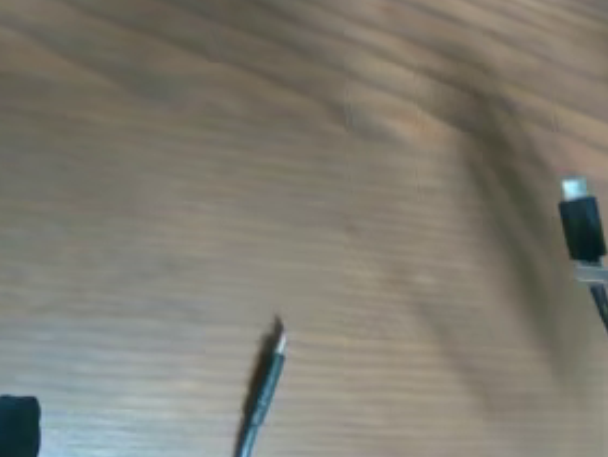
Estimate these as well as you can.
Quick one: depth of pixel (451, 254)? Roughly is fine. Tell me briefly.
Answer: Estimated at 0.29 m.
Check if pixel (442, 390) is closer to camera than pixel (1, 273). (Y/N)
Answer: N
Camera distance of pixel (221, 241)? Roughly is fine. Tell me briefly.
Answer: Estimated at 0.25 m.
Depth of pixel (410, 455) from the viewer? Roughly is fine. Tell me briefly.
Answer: 0.28 m from the camera.
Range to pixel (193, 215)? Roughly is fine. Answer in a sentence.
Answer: It's about 0.25 m away.
